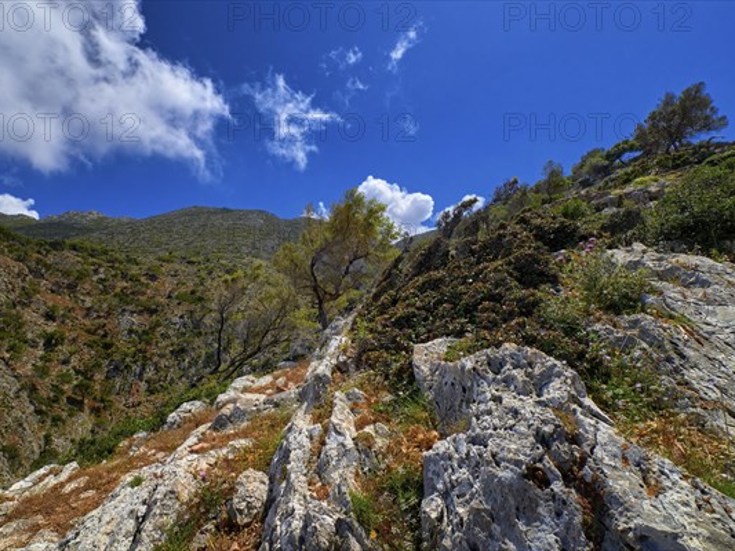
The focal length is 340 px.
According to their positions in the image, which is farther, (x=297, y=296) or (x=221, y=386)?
(x=297, y=296)

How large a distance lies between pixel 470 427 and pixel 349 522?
87.3 inches

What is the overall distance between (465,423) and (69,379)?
33.4 metres

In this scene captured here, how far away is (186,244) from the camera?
7336 cm

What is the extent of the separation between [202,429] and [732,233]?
17.6m

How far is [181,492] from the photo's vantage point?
6.36m

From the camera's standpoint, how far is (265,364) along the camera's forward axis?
82.8ft

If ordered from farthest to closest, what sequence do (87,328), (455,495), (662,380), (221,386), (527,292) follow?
(87,328) → (221,386) → (527,292) → (662,380) → (455,495)

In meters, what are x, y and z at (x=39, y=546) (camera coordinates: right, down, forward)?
(-7.29, 6.02, 7.47)

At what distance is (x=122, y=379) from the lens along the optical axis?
99.3 feet

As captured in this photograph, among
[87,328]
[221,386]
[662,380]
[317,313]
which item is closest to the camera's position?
[662,380]

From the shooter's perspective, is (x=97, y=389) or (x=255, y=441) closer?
(x=255, y=441)

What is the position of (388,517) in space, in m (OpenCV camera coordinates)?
(0.30, 3.52, 4.97)

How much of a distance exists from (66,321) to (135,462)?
95.6 feet

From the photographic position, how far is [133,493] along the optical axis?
6.91 m

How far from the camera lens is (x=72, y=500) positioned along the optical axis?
9674 millimetres

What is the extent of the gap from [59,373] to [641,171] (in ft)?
181

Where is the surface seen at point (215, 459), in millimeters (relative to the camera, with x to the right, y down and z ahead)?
(-3402, 4128, 7599)

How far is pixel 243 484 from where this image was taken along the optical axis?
256 inches

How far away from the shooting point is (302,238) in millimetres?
26289

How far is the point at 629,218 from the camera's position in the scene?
1138 cm

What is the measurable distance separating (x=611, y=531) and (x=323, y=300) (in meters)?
24.3

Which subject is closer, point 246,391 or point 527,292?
point 527,292
